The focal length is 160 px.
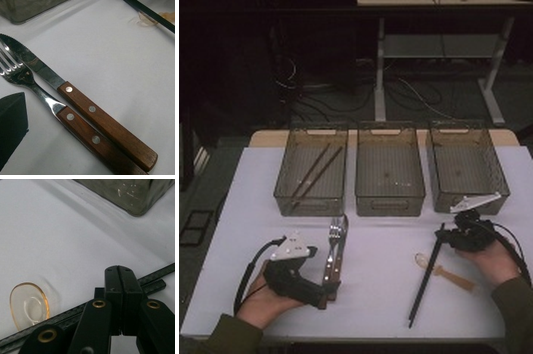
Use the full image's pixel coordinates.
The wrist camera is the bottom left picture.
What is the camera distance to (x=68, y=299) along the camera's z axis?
4.96 inches

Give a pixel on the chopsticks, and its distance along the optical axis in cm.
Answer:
(156,280), 11.7 cm

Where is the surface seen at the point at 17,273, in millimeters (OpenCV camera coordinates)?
(-61, 6, 144)

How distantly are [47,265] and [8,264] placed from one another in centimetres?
3.8

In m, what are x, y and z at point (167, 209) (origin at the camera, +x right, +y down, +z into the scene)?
(0.074, -0.053, 0.140)

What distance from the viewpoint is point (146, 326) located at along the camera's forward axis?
60 mm

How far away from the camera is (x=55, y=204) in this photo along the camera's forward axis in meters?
0.169

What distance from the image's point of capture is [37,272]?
5.54 inches

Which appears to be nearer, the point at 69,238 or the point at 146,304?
the point at 146,304

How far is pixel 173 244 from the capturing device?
0.413 feet

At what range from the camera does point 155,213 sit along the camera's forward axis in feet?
0.461

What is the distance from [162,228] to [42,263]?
0.110 metres

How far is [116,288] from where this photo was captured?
7.7 cm

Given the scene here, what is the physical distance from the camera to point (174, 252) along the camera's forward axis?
0.403 ft

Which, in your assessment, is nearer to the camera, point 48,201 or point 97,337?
point 97,337

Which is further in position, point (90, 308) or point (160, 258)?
point (160, 258)

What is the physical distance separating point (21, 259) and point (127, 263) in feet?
0.312

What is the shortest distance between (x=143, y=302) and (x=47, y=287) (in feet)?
0.282
